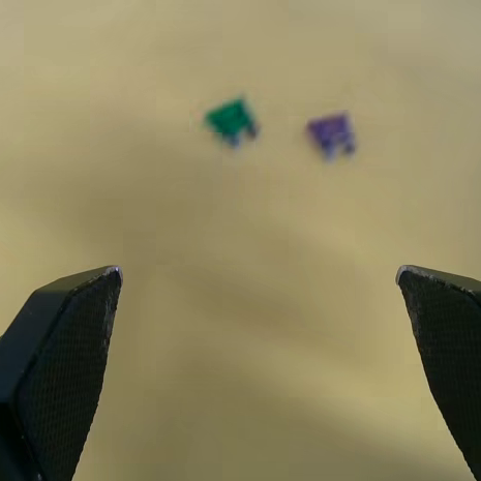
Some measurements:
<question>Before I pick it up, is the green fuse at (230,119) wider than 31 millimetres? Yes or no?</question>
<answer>no</answer>
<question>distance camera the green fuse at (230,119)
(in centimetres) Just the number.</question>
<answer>18.5</answer>
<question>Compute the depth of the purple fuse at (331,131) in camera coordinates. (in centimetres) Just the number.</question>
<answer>18.6</answer>
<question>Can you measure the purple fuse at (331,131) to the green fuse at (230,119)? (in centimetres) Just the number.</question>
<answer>4.6</answer>
